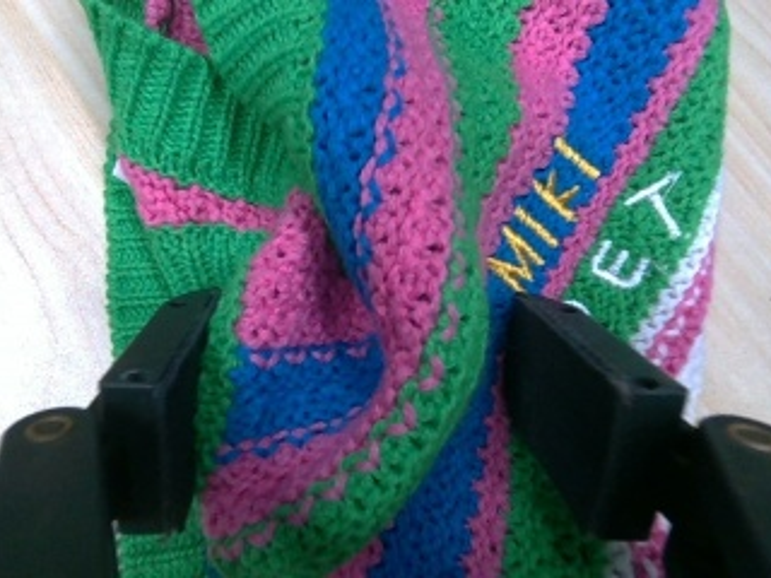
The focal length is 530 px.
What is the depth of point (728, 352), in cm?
11.5
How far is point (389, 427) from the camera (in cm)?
6.8
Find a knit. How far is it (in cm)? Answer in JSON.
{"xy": [393, 162], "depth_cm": 6.9}
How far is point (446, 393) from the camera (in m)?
0.07
